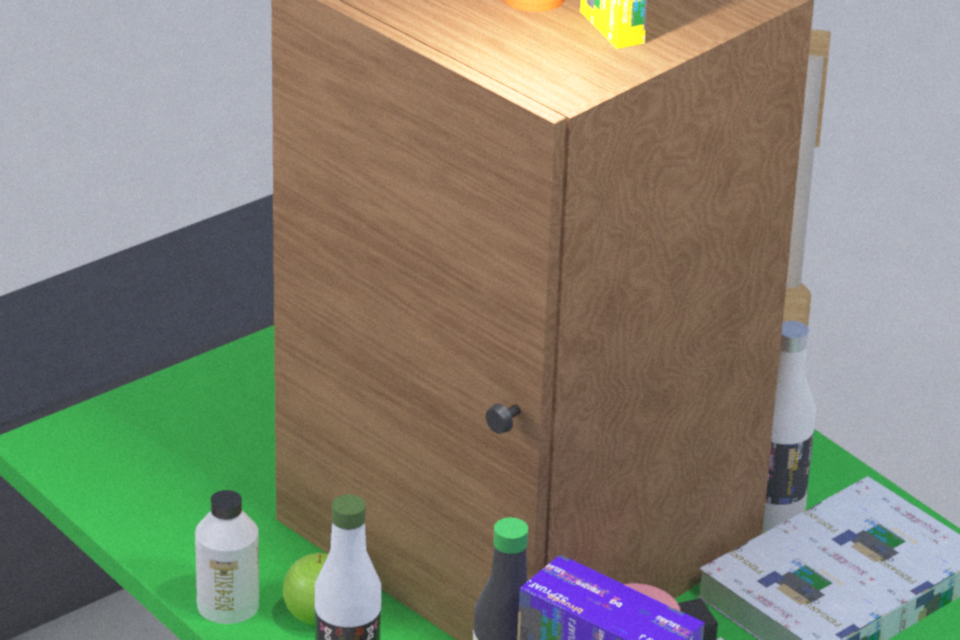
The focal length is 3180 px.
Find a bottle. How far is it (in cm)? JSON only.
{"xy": [790, 431], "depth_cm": 312.3}
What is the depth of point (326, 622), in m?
2.883
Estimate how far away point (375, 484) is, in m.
3.040
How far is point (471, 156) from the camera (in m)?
2.744
